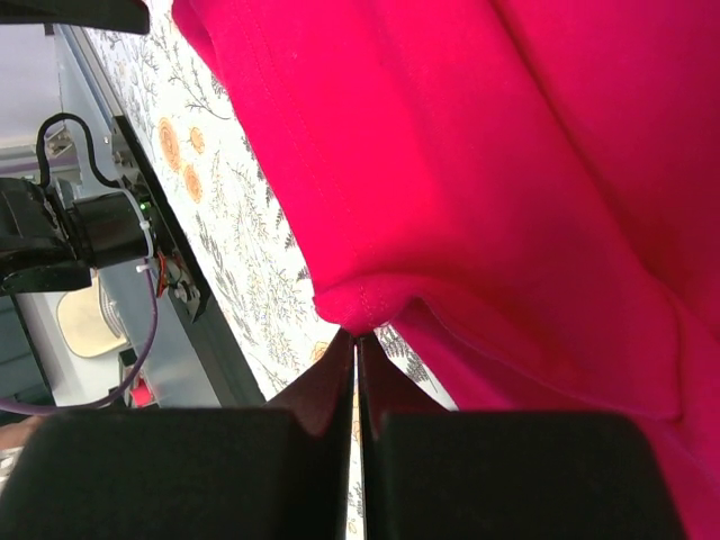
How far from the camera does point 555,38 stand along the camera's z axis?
96 mm

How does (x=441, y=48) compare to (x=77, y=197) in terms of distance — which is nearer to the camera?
(x=441, y=48)

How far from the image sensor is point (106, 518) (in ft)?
0.10

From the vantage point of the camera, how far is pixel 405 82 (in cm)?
12.2

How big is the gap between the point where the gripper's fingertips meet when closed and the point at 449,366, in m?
0.03

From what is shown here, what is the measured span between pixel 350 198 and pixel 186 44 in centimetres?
18.1

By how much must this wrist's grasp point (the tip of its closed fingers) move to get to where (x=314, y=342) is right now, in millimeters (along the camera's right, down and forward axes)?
(-24, 18, 96)

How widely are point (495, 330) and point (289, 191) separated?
90 mm

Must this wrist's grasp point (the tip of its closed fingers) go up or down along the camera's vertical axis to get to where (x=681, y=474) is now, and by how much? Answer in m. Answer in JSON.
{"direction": "down", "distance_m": 0.027}

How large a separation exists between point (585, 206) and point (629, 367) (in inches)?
1.51

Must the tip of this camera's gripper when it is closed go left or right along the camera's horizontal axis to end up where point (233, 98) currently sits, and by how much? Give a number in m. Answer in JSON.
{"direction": "left", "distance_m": 0.049}

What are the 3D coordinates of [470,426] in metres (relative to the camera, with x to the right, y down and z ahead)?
(0.008, 0.011, 0.033)

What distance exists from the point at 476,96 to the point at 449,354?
0.249ft

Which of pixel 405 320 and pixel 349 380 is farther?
pixel 405 320

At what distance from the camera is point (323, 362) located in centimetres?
10.6

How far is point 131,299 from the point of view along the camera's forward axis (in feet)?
2.12

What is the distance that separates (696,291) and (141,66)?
365 mm

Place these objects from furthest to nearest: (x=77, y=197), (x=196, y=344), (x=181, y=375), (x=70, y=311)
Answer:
1. (x=70, y=311)
2. (x=77, y=197)
3. (x=181, y=375)
4. (x=196, y=344)

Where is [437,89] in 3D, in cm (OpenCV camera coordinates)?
(2.0, -4.8, 11.3)

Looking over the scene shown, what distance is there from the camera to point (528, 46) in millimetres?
100

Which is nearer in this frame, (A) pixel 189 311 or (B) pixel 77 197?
(A) pixel 189 311

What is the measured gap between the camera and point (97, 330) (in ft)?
6.87

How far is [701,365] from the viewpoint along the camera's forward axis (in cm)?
9.1

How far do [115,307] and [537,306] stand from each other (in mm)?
838

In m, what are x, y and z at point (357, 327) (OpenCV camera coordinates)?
(-0.001, 0.015, 0.130)

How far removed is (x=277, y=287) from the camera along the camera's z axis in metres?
0.26

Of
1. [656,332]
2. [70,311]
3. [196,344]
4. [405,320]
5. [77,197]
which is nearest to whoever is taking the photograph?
[656,332]
